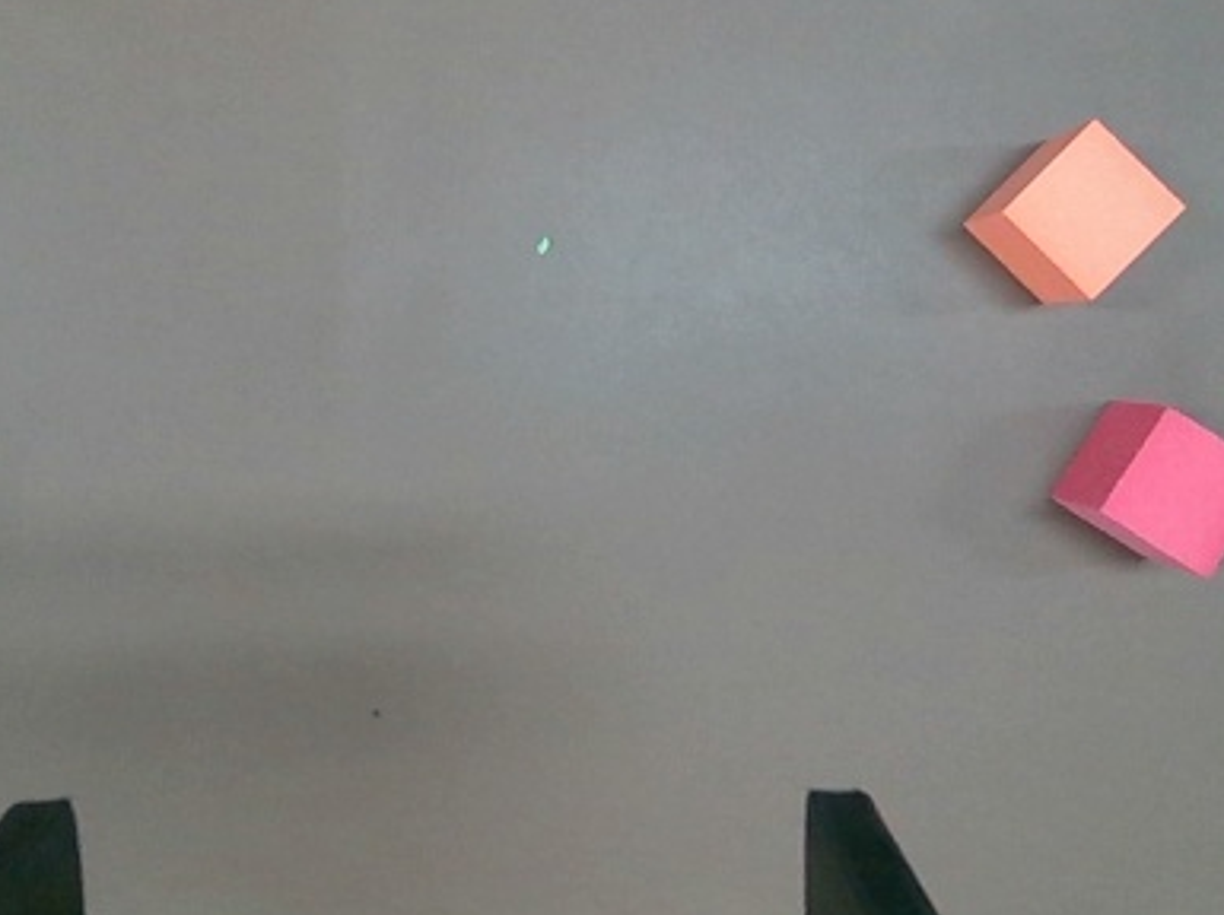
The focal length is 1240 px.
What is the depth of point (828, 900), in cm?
14.0
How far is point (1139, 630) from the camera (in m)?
0.64
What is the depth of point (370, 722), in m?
0.64
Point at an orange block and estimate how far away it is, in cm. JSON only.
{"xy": [1079, 208], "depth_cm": 57.4}
